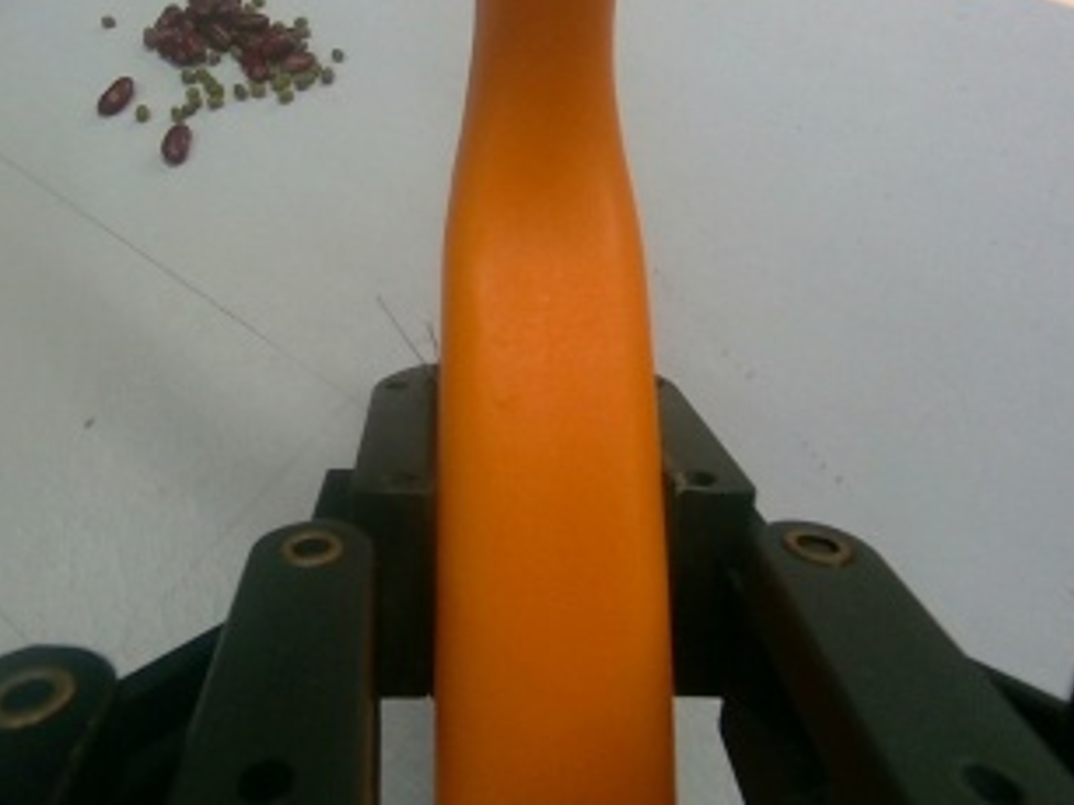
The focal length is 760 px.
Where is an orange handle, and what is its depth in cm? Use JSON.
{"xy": [550, 565], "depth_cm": 7.4}
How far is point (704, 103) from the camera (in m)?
0.262
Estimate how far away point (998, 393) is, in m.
0.203
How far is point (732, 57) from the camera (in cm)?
27.5
